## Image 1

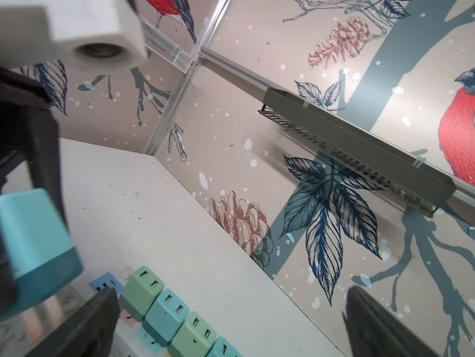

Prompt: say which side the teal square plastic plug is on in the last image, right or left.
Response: Left.

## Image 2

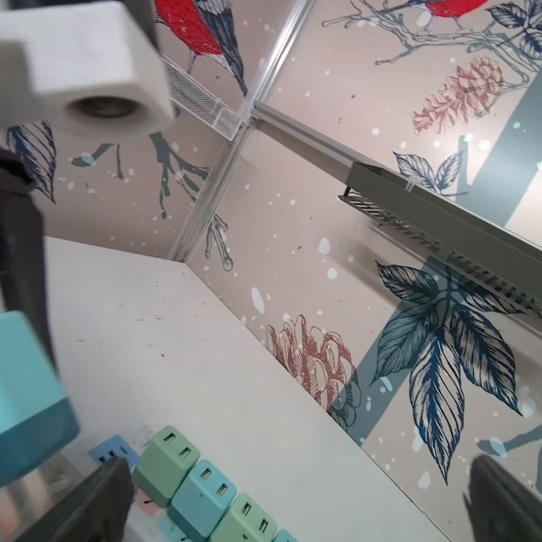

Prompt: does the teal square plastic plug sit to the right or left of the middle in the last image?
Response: Left.

